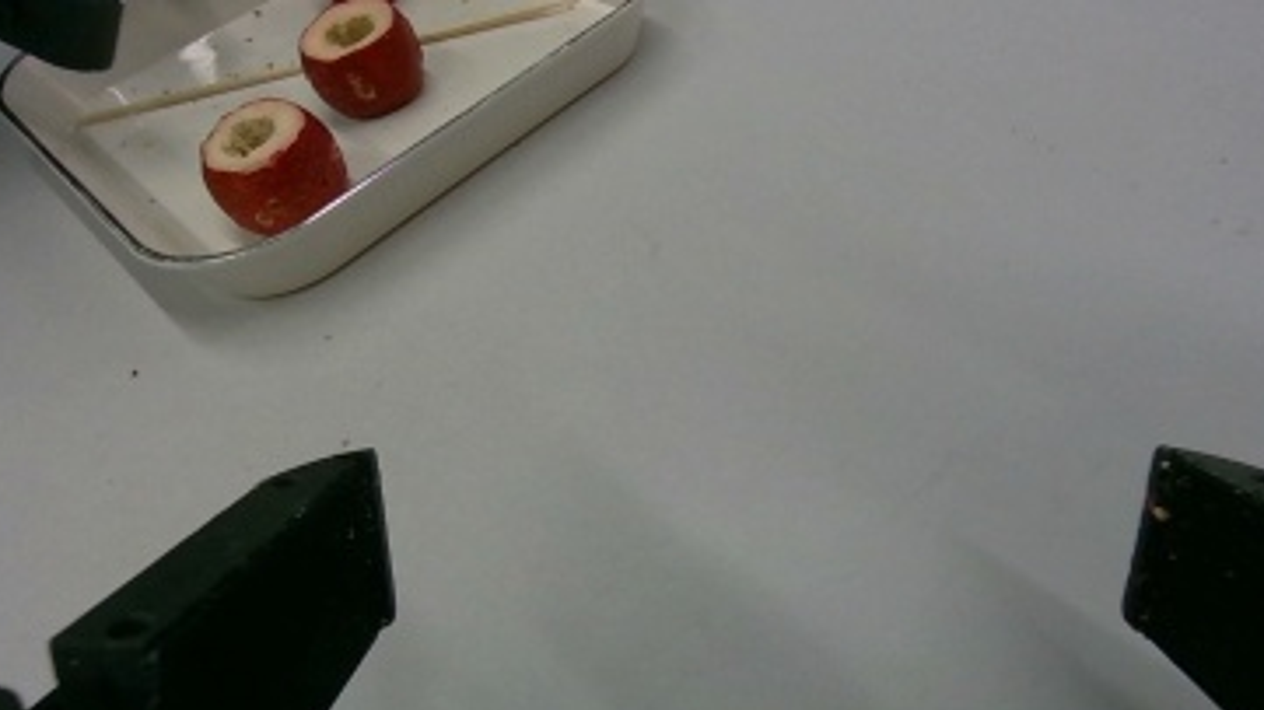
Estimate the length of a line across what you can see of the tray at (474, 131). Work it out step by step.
Real size ≈ 13.9 cm
Edges: (72, 195), (633, 55)
Apparent size = √((633 − 72)² + (195 − 55)²) = 578 px
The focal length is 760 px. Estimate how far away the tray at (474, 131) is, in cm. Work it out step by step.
Distance from the camera = focal length × real size / apparent size = 760 × 13.9 / 578 = 18.3 cm
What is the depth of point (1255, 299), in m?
0.138
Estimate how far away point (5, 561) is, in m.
0.143
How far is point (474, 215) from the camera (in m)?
0.182
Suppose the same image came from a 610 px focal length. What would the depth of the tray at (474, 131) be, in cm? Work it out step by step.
Distance from the camera = focal length × real size / apparent size = 610 × 13.9 / 578 = 14.7 cm
